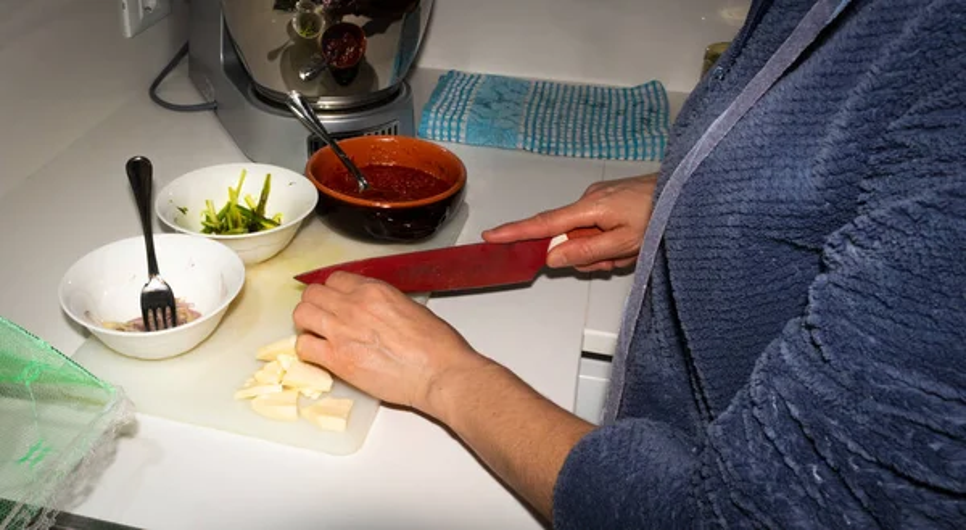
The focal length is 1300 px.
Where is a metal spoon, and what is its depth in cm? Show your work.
Position in the image: (322, 134)
Edges: (288, 92), (367, 189)
Span in the image = √((367 - 288)² + (189 - 92)²) = 125 px
Physical span ≈ 11.5 cm
Depth = focal length × physical span / span in the image = 1300 × 11.5 / 125 = 119.6 cm
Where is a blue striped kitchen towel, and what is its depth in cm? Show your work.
Position in the image: (548, 116)
Edges: (425, 107), (667, 126)
Span in the image = √((667 - 425)² + (126 - 107)²) = 243 px
Physical span ≈ 26.9 cm
Depth = focal length × physical span / span in the image = 1300 × 26.9 / 243 = 143.9 cm
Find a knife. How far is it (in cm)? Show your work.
Position in the image: (456, 265)
Edges: (295, 277), (598, 232)
Span in the image = √((598 - 295)² + (277 - 232)²) = 306 px
Physical span ≈ 25.7 cm
Depth = focal length × physical span / span in the image = 1300 × 25.7 / 306 = 109.2 cm
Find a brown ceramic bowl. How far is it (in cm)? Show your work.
Position in the image: (385, 210)
Edges: (306, 176), (464, 190)
Span in the image = √((464 - 306)² + (190 - 176)²) = 159 px
Physical span ≈ 14.0 cm
Depth = focal length × physical span / span in the image = 1300 × 14.0 / 159 = 114.5 cm
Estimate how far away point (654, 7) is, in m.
1.53
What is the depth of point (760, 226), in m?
0.82
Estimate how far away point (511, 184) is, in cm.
131.1
